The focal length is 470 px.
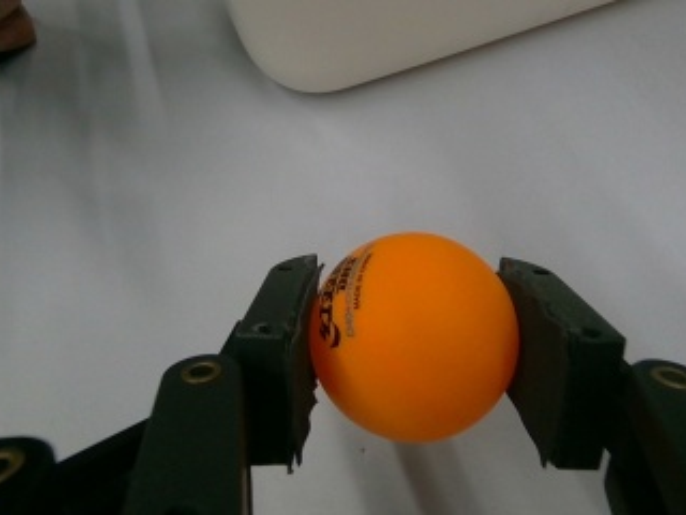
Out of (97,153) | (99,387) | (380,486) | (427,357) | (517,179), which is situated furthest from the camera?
(97,153)

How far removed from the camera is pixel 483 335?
0.069 m

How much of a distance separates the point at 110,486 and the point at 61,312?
5.01 inches

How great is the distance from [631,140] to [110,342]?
8.17 inches

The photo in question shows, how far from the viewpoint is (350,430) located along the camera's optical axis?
140 mm

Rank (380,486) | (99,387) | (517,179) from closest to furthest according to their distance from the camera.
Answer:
1. (380,486)
2. (99,387)
3. (517,179)

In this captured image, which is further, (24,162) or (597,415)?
(24,162)

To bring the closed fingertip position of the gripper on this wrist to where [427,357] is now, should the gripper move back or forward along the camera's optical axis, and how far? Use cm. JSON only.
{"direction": "back", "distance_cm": 4.7}

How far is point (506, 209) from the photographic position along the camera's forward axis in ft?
0.555

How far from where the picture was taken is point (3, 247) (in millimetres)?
184

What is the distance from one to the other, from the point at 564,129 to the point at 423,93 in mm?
60

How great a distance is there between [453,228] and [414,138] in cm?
4.5

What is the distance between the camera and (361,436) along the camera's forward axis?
0.455 ft

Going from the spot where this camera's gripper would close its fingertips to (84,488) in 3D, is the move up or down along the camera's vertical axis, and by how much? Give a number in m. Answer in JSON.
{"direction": "down", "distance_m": 0.023}

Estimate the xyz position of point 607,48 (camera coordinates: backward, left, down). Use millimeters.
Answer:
(-203, -119, -94)

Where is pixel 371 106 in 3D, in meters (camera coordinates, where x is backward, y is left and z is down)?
(-0.199, -0.013, -0.065)

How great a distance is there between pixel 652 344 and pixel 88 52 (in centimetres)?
27.2

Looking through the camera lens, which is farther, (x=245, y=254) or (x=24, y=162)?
(x=24, y=162)

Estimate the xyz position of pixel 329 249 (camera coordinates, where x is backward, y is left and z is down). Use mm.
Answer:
(-169, 5, -3)

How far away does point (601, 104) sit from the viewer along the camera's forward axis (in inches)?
7.42

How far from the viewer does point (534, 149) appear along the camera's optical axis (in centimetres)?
18.1

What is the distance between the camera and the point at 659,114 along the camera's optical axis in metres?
0.183

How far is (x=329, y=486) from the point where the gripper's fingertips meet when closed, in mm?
65

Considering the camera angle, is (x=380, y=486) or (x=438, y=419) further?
(x=380, y=486)

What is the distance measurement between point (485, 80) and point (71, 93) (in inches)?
7.44

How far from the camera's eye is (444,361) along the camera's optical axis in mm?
66

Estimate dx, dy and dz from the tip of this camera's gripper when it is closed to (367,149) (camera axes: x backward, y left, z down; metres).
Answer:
(-0.077, 0.003, -0.050)
